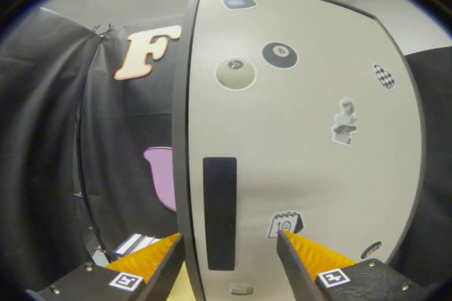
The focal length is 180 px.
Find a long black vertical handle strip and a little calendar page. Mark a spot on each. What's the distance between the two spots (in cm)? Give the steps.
Long black vertical handle strip: pixel (220, 213), depth ≈ 19.9 cm
Little calendar page: pixel (285, 224), depth ≈ 20.1 cm
Gap across the image ≈ 8.0 cm
Depth gap = 20.1 - 19.9 = 0.2 cm
Distance = √(gap across the image² + depth gap²) = √(8.0² + 0.2²) = 8.0 cm
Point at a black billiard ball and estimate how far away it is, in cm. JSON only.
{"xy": [280, 54], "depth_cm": 17.8}
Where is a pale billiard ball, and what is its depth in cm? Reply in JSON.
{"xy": [235, 74], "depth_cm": 18.3}
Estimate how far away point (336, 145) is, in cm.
19.0
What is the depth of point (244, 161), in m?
0.193
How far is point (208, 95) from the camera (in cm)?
18.6
